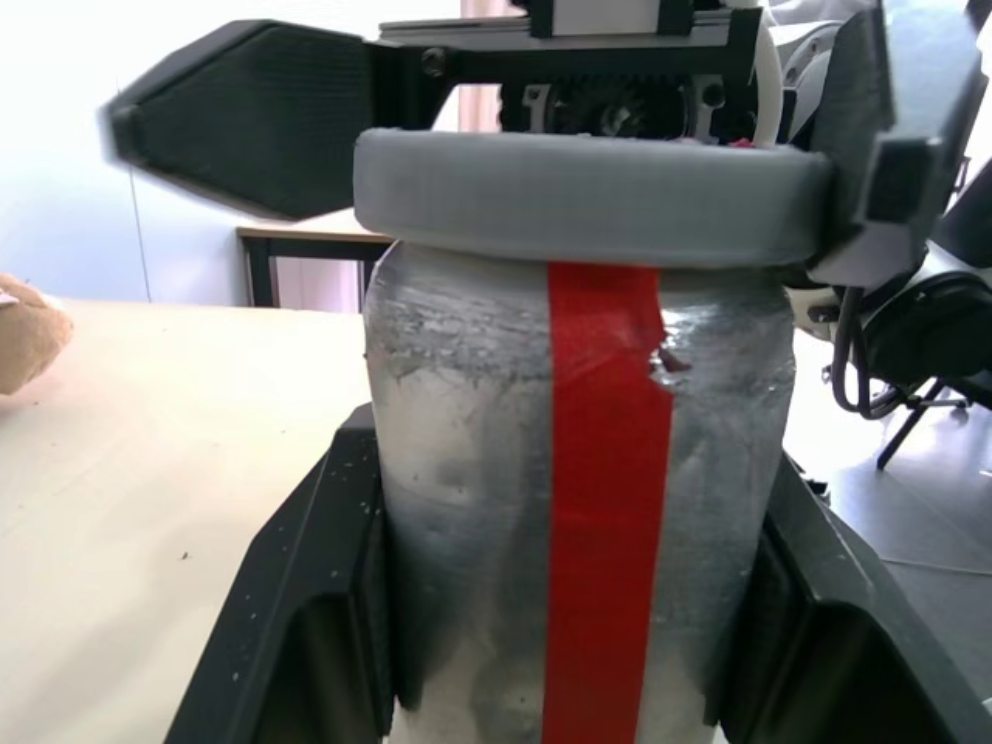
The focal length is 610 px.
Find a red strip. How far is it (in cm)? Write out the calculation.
Position in the image: (611, 419)
Edges: (551, 503), (661, 505)
Apparent size = √((661 − 551)² + (505 − 503)²) = 110 px
Real size ≈ 1.0 cm
Depth = focal length × real size ÷ apparent size = 610 × 1.0 ÷ 110 = 5.5 cm
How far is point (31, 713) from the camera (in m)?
0.202
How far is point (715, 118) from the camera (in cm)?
10.5
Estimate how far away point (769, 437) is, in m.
0.061
